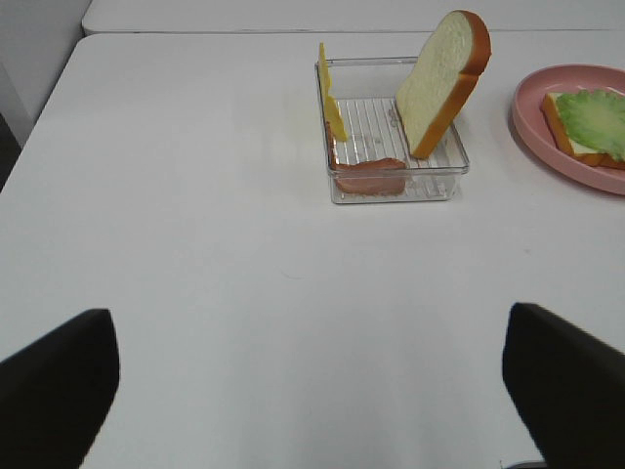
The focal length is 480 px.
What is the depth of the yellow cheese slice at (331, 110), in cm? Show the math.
Physical size ≈ 9.4 cm
Opposite edges: (318, 59), (340, 141)
Apparent size = √((340 - 318)² + (141 - 59)²) = 85 px
Depth = focal length × physical size / apparent size = 480 × 9.4 / 85 = 53.1 cm
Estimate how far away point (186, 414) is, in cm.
34.3
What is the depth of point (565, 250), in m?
0.45
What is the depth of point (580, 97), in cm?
55.1
